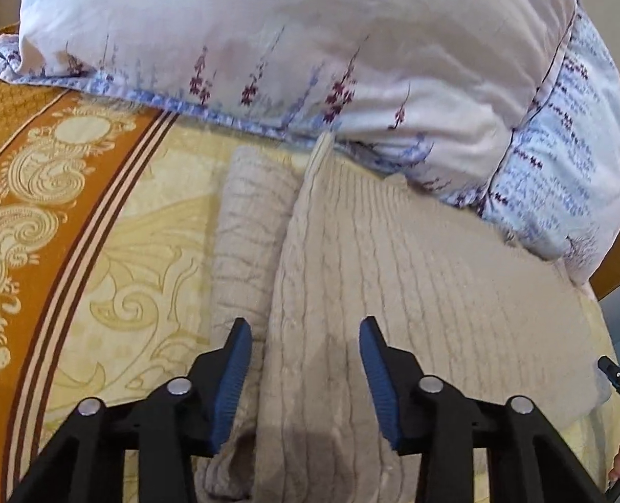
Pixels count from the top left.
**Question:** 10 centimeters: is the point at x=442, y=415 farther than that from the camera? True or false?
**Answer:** false

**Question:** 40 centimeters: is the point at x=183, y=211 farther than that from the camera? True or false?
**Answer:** false

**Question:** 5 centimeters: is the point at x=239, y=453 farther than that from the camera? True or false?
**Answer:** true

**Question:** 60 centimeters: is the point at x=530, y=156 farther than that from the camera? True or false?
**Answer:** false

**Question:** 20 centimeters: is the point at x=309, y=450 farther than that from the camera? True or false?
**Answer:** false

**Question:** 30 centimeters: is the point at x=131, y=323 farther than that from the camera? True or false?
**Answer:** false

